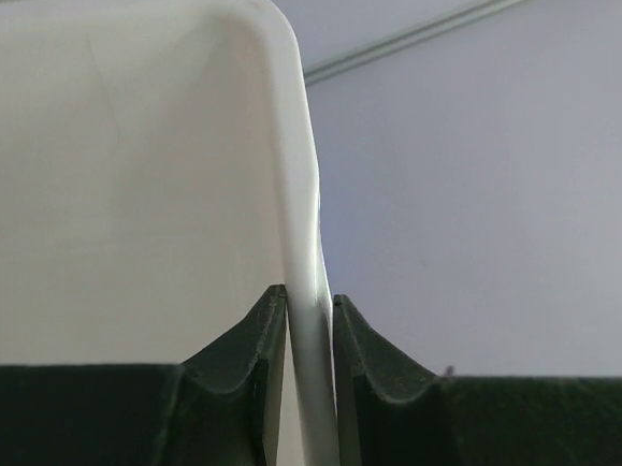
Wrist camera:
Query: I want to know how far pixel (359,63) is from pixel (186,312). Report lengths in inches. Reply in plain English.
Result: The segment joining pixel (359,63) and pixel (186,312) has a length of 30.6 in.
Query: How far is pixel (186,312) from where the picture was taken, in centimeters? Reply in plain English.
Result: Seen from the camera, pixel (186,312) lies at a depth of 22.6 cm.
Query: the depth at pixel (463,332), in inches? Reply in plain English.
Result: From the lens, pixel (463,332) is about 35.2 in away.
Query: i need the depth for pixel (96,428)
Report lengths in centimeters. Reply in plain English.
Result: Pixel (96,428) is at a depth of 3.0 cm.
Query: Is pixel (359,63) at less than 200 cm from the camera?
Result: yes
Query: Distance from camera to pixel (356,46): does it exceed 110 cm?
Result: no
